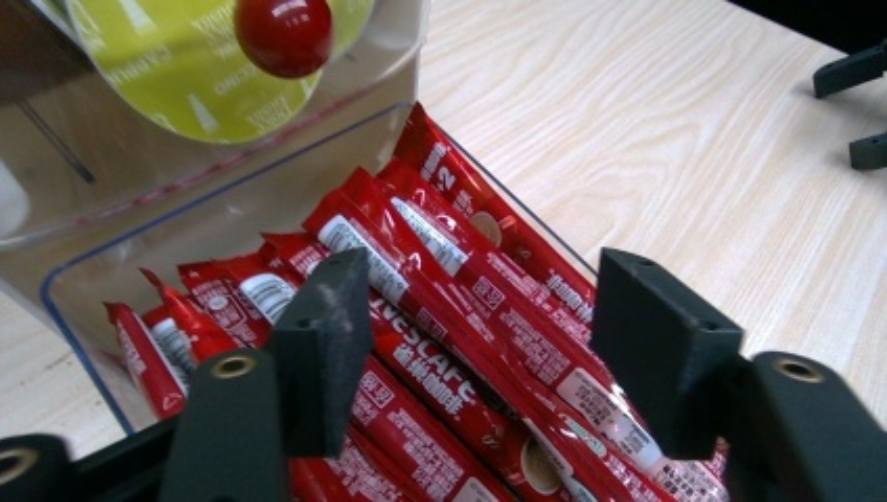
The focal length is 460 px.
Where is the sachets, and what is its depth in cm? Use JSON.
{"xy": [450, 314], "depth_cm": 12.1}
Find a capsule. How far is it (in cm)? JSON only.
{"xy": [189, 84], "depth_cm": 9.3}
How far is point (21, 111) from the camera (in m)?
0.083
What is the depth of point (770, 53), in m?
0.389
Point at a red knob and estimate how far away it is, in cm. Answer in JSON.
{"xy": [281, 32], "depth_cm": 7.8}
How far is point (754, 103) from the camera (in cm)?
34.0
